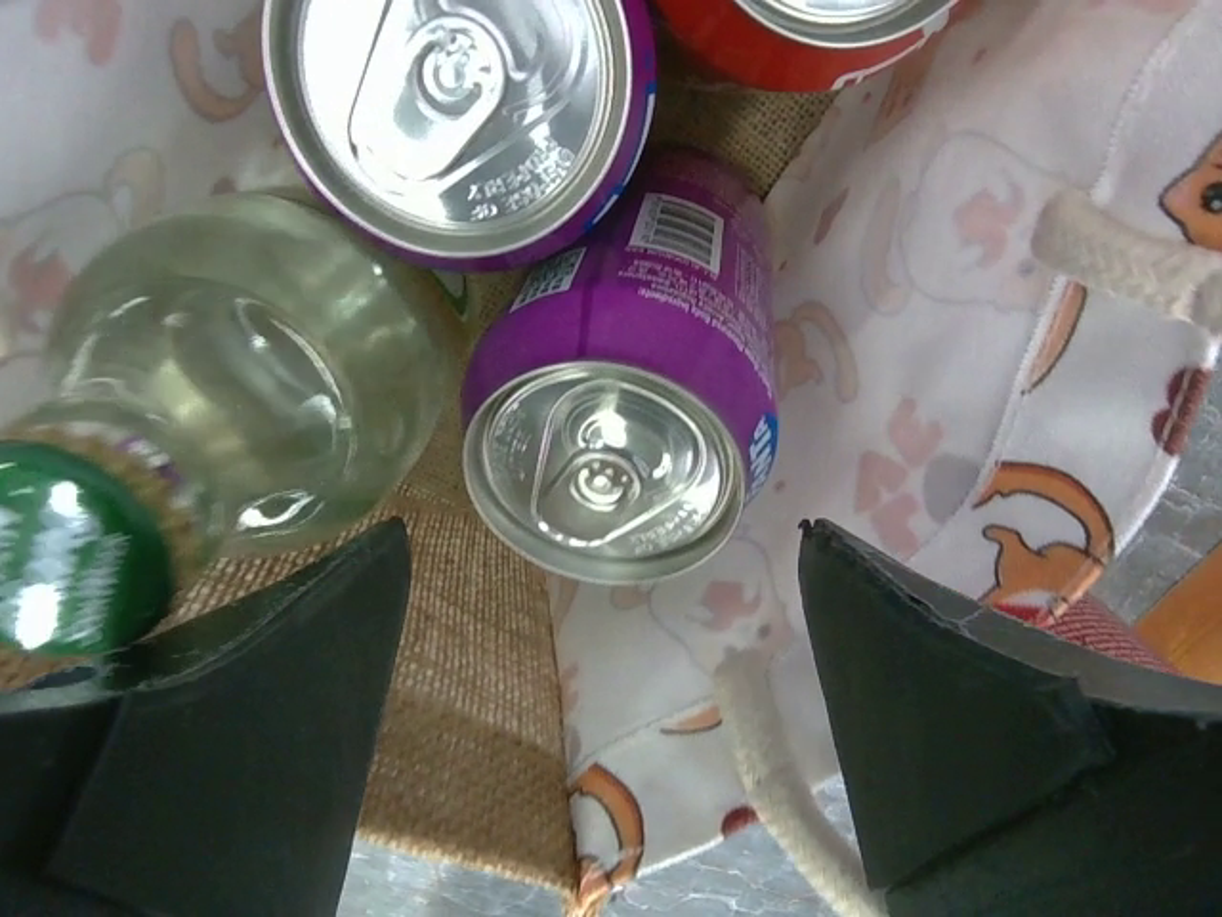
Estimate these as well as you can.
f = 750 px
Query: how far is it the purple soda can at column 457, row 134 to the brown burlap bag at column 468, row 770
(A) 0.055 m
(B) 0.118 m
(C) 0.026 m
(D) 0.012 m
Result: B
